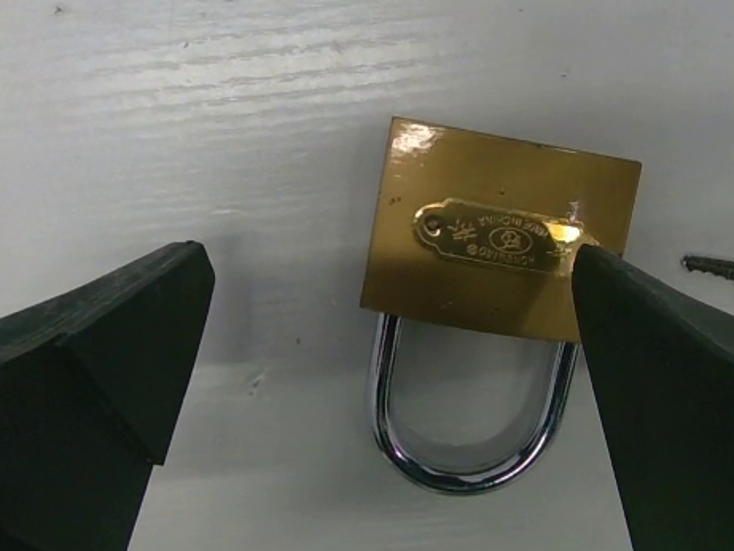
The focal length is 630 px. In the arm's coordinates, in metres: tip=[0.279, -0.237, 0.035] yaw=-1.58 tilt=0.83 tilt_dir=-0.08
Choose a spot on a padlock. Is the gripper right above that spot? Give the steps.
Padlock: pixel (500, 226)
Spot straight below the gripper: (387, 246)
Gap right in the image ~ 0.029 m
Gap up in the image ~ 0.005 m
Image right, in the arm's axes = (cos(yaw), sin(yaw)) = (cos(-1.58), sin(-1.58)) = (-0.009, -1.000)
Image up, in the arm's axes = (-sin(yaw), cos(yaw)) = (1.000, -0.009)
Move = gap right * image right + gap up * image up = 0.029 * (-0.009, -1.000) + 0.005 * (1.000, -0.009) = (0.005, -0.029) m
Goal = tip + move = (0.279, -0.237) + (0.005, -0.029) = (0.284, -0.266) m
Length of the move = sqrt(0.005**2 + (-0.029)**2) = 0.029 m
Lined up (within 0.02 m)? 0.029 >= 0.02, so no
